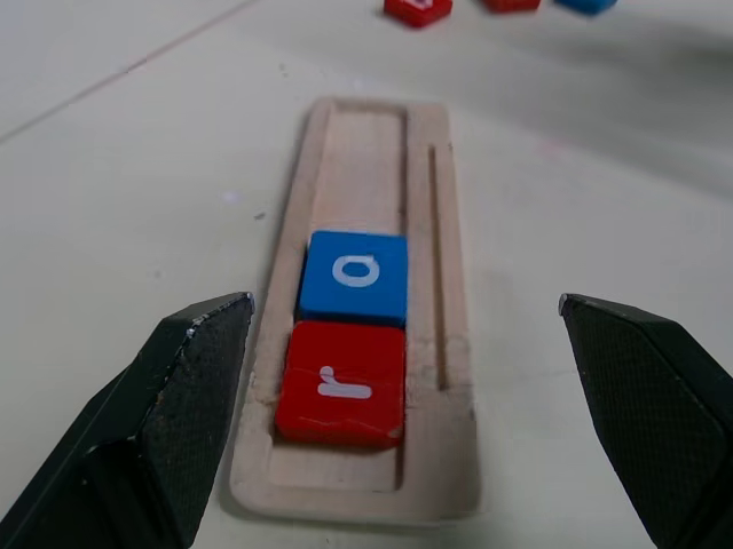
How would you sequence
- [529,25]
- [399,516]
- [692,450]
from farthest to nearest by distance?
1. [529,25]
2. [399,516]
3. [692,450]

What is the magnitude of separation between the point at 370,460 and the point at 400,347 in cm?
3.0

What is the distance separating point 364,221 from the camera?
167 millimetres

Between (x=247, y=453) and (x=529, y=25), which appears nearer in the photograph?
(x=247, y=453)

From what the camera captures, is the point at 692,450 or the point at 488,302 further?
the point at 488,302

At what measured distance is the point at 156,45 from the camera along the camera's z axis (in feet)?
0.751

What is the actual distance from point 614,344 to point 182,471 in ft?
0.249

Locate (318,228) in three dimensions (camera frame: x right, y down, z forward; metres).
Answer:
(-0.016, -0.016, 0.160)

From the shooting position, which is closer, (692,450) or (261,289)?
(692,450)

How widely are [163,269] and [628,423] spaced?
5.34 inches

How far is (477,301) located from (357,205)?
5.7 cm

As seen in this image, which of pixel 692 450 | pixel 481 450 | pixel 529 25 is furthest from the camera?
pixel 529 25

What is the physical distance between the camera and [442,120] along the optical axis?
201 millimetres

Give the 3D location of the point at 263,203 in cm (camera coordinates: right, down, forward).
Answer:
(-3.8, -2.7, 17.0)

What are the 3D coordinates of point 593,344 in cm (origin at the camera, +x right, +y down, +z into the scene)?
(4.5, 1.4, 8.9)

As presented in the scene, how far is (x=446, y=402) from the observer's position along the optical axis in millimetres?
120

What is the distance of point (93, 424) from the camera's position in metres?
0.059

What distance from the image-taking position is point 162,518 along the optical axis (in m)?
0.063

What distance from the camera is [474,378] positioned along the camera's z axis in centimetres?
13.6

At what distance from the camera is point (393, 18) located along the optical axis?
0.865 ft

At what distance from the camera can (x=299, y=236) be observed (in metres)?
0.154

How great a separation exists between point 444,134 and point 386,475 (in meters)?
0.142
